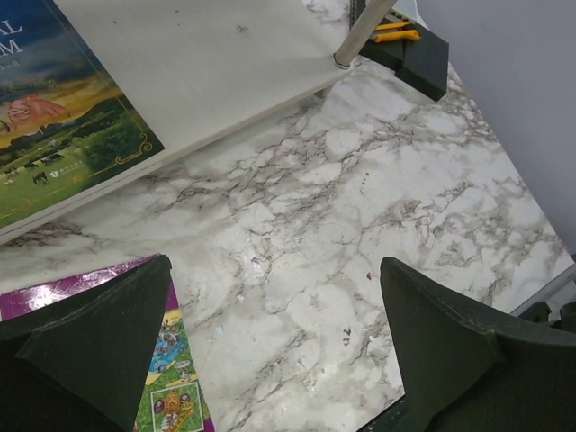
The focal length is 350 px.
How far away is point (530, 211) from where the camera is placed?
0.658m

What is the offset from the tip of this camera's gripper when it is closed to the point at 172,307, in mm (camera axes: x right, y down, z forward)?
(-99, 58, 163)

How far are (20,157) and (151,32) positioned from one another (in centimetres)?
20.3

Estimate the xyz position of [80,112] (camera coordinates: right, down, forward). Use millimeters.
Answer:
(-174, -89, 289)

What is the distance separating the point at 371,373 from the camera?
0.402 m

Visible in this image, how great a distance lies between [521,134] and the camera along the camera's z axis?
2.305 feet

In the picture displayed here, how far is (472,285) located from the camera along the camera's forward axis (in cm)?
52.1

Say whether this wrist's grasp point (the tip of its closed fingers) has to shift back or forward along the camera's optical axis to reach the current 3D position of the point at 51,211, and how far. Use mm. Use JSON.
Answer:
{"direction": "forward", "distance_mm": 111}

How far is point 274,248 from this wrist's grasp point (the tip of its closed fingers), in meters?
0.264

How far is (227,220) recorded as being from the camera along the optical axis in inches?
15.87

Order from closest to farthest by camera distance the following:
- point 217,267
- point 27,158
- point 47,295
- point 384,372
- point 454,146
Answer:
1. point 27,158
2. point 47,295
3. point 217,267
4. point 384,372
5. point 454,146

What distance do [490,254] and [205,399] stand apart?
1.577ft

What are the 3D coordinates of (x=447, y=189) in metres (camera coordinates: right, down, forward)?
(0.260, -0.051, 0.582)

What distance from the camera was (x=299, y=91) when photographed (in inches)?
17.16

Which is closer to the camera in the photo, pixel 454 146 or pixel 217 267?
pixel 217 267

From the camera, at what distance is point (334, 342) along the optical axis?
1.308 ft

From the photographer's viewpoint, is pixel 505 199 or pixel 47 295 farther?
pixel 505 199

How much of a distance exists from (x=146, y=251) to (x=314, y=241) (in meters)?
0.194

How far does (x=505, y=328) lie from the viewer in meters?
0.075

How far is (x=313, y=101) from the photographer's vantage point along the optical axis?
534mm

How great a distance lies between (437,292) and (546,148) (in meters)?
0.746

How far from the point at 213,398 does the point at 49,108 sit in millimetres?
289

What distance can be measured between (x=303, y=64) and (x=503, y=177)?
0.455 metres

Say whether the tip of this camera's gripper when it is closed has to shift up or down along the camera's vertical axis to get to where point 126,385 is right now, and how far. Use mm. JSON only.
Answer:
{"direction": "down", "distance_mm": 32}

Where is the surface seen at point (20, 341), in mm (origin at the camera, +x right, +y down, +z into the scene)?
(-51, 23, 66)

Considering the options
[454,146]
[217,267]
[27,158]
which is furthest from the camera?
[454,146]

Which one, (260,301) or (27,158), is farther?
(260,301)
